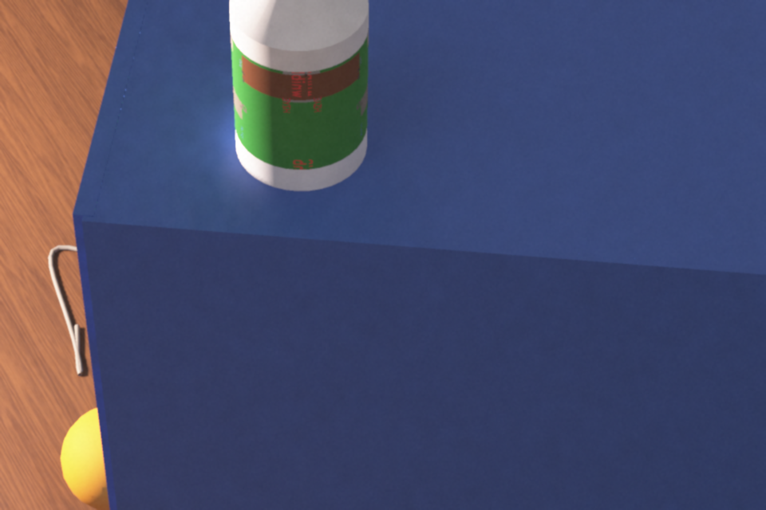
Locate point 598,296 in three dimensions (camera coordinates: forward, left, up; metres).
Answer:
(1.102, -0.106, -0.020)

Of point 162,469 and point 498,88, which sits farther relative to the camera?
point 162,469

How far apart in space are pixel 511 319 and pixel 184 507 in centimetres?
25.2

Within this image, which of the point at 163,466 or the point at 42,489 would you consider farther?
the point at 42,489

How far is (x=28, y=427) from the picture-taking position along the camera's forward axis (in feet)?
5.374

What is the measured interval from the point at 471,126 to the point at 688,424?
0.633ft

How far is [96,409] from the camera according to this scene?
1.570m

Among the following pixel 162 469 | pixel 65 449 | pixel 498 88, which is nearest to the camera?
pixel 498 88

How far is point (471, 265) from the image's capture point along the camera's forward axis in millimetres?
1094

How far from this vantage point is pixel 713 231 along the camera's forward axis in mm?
1098

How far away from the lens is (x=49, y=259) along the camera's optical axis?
68.78 inches

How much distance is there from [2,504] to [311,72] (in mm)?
642

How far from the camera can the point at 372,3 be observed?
1210 millimetres

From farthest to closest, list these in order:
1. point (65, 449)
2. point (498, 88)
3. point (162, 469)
point (65, 449)
point (162, 469)
point (498, 88)

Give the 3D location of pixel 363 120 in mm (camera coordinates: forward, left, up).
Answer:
(1108, 10, 66)

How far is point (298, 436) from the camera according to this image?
47.51 inches

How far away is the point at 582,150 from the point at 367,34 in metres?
0.136

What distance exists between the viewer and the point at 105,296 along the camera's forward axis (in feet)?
3.729

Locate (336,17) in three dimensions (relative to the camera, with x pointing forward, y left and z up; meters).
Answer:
(1.047, 0.022, 0.111)

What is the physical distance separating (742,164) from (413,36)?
19.0 centimetres

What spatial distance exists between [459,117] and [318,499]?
24.0cm

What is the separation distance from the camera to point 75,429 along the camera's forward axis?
1560 mm
